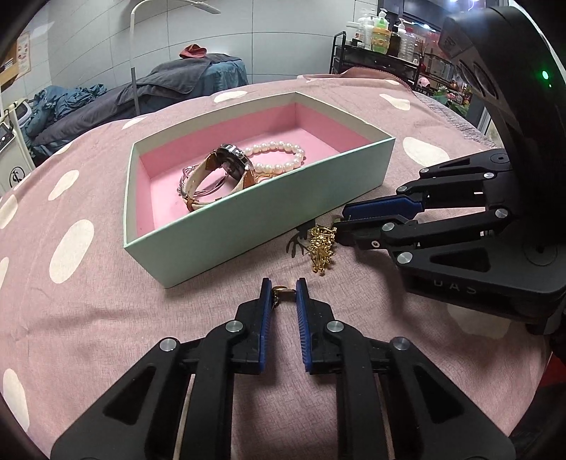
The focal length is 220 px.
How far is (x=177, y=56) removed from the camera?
39.03 inches

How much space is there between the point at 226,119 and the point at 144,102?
0.71 metres

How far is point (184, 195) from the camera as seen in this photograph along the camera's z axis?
15.6 cm

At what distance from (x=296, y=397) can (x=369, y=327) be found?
5.3cm

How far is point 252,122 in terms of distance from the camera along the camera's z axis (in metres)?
0.23

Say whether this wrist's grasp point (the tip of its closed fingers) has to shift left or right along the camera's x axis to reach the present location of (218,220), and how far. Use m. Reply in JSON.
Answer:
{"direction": "left", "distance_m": 0.033}

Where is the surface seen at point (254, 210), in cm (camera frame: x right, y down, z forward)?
(-1.6, -1.0, 12.1)

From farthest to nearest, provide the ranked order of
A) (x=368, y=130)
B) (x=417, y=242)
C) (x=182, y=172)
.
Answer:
(x=182, y=172) → (x=368, y=130) → (x=417, y=242)

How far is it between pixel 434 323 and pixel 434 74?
16.552 feet

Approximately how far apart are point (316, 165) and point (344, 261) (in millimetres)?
62

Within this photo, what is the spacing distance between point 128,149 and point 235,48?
1241 mm

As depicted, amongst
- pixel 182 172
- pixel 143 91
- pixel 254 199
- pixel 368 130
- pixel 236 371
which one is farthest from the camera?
pixel 143 91

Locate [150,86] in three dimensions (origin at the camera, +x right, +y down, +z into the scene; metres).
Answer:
(-0.493, -0.526, 0.568)

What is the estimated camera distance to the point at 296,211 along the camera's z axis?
141 mm

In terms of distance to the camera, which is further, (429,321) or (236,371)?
(429,321)

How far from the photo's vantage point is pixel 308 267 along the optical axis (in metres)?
0.13

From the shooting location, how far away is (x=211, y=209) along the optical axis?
10.4cm

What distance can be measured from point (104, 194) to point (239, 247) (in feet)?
0.60

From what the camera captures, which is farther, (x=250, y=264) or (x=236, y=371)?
(x=250, y=264)

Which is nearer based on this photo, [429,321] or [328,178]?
[429,321]

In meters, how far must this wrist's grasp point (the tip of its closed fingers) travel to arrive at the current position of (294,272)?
0.01

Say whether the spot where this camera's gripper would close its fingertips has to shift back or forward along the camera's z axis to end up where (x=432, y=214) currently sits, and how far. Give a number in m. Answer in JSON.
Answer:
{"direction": "forward", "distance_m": 0.020}

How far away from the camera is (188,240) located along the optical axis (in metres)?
0.11

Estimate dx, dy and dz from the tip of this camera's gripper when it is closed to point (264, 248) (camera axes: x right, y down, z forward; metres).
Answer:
(-0.012, -0.022, 0.013)

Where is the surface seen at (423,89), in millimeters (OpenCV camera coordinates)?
(2520, -2492, 2686)

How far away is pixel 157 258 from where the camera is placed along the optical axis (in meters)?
0.10

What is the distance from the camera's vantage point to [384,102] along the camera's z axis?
0.31 meters
